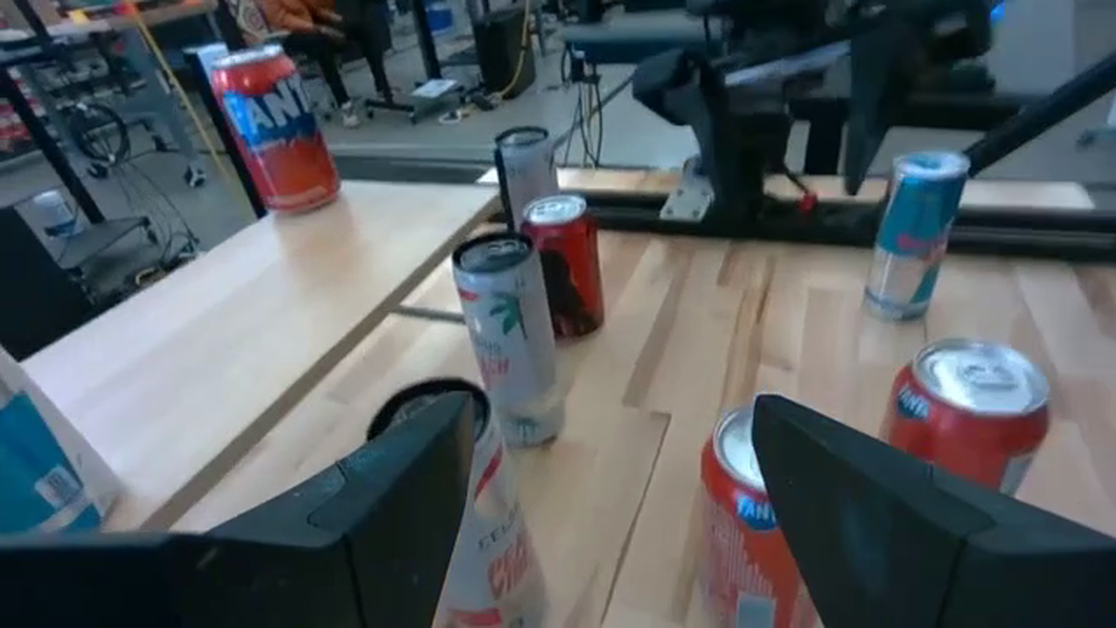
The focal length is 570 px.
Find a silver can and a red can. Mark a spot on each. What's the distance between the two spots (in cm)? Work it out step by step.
Silver can: pixel (497, 269), depth ≈ 34.6 cm
Red can: pixel (257, 81), depth ≈ 41.8 cm
Offset across the image ≈ 23.9 cm
Depth offset = 41.8 − 34.6 = 7.2 cm
Straight-line distance = √(offset across the image² + depth offset²) = √(23.9² + 7.2²) = 25.0 cm
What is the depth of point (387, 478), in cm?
7.0
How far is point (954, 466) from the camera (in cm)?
26.7
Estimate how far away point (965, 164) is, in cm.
42.5
